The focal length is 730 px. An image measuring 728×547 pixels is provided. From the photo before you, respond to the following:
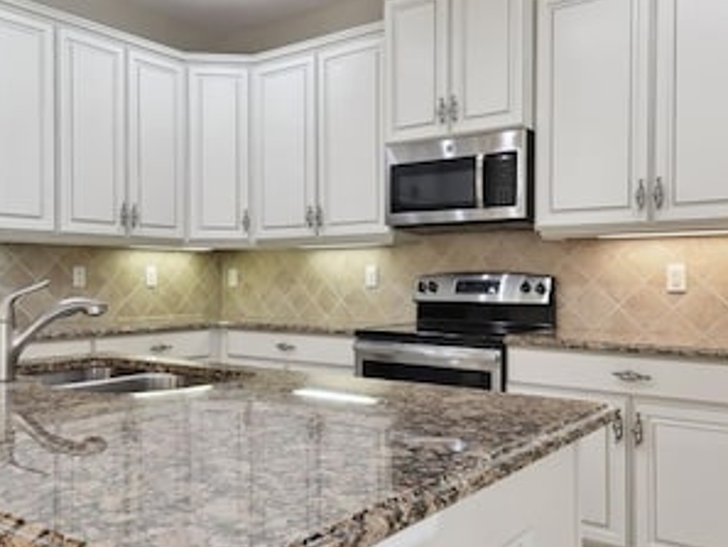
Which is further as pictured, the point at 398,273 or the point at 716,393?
the point at 398,273

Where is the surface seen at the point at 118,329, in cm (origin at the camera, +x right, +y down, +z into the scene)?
(-125, 29, 367)

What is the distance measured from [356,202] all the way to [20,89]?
1692mm

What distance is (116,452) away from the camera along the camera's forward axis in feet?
3.19

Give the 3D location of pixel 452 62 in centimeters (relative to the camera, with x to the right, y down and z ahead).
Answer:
(39, -96, 338)

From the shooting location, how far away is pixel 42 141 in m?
3.44

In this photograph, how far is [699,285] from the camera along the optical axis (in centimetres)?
314

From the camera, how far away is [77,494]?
2.53 feet

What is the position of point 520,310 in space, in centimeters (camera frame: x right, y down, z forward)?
(74, 18, 356)

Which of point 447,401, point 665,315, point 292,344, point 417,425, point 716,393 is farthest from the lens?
point 292,344

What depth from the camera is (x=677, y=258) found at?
3.19 m

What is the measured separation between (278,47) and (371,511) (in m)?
4.18

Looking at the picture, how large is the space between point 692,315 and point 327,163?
1.91 metres

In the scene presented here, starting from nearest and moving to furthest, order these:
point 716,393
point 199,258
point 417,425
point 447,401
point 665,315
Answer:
point 417,425, point 447,401, point 716,393, point 665,315, point 199,258

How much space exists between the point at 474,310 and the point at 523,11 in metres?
1.39

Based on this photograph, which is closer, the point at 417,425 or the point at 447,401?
the point at 417,425

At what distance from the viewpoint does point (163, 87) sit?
4025mm

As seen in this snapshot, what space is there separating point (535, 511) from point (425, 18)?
2.71 metres

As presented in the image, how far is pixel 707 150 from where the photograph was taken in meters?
2.82

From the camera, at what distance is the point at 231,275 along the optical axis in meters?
4.75

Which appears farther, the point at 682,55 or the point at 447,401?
the point at 682,55

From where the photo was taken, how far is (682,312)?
3.17m

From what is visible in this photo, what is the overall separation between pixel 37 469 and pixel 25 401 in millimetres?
574
